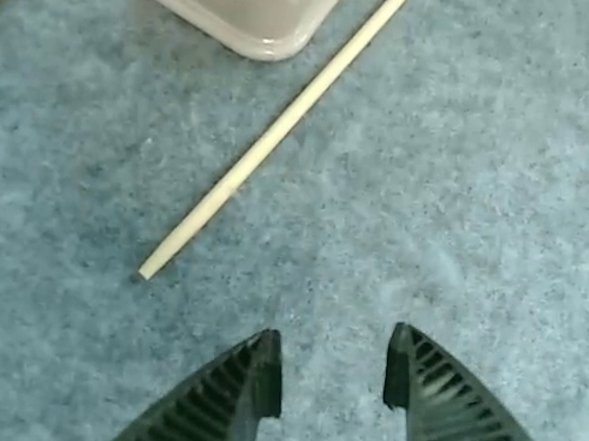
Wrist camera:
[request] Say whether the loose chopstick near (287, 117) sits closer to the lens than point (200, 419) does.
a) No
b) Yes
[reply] a
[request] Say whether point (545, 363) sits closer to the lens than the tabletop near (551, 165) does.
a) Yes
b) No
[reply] a
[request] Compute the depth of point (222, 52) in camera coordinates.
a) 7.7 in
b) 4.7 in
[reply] a
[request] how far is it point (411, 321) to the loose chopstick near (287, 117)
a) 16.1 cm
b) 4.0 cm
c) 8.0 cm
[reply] c
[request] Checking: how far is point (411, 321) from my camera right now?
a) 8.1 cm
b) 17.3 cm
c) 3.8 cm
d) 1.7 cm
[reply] b
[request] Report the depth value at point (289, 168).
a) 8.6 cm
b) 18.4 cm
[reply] b
